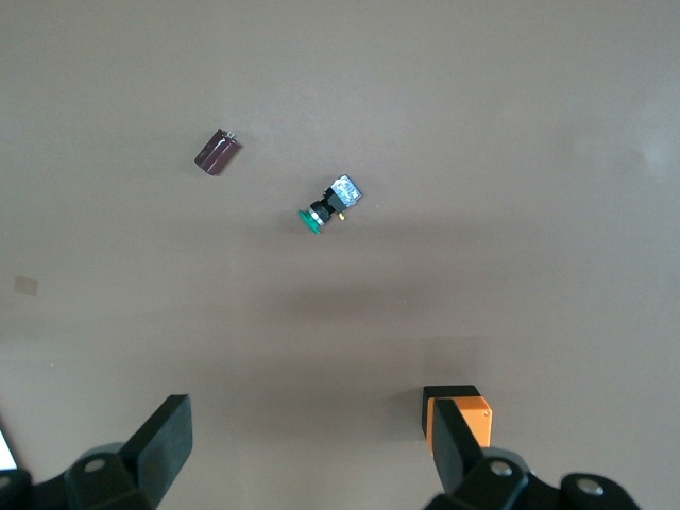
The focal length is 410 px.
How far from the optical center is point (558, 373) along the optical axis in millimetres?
590

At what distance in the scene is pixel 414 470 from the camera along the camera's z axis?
0.618m

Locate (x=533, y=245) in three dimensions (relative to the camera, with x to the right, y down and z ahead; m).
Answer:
(0.256, -0.014, 0.549)

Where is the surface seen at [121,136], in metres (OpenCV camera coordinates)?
(-0.275, -0.150, 0.508)

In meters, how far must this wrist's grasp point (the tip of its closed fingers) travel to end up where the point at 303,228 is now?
0.388

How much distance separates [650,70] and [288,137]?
0.457 m

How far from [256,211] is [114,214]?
0.605ft

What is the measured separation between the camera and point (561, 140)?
0.520m

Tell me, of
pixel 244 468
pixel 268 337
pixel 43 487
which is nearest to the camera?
pixel 43 487

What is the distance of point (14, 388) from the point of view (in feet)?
1.891

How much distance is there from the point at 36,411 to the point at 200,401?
23.6 cm

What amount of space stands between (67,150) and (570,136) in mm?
635

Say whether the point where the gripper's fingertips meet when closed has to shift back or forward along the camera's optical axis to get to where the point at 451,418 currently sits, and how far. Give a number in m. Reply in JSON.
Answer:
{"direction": "back", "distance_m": 0.034}

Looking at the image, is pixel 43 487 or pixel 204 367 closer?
pixel 43 487

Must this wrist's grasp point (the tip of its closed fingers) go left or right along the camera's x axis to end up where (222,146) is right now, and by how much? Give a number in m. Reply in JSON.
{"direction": "left", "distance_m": 0.134}

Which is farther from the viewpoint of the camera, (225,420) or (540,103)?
(225,420)

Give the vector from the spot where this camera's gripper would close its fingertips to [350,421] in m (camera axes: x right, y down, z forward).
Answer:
(0.021, 0.181, 0.435)

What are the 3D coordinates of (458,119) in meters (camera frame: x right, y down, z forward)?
(0.144, -0.171, 0.512)

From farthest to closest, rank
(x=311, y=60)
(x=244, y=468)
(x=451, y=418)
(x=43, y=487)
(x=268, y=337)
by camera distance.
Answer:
1. (x=244, y=468)
2. (x=268, y=337)
3. (x=311, y=60)
4. (x=451, y=418)
5. (x=43, y=487)

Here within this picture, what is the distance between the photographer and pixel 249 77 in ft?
1.628

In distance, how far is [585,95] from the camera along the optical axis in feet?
1.670

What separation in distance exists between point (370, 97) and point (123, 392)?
527mm

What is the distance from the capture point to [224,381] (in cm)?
58.1

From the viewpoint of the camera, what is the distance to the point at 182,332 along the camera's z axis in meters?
0.564

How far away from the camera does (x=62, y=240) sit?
53.4 cm

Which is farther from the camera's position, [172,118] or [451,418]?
[172,118]

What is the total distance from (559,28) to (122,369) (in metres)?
0.723
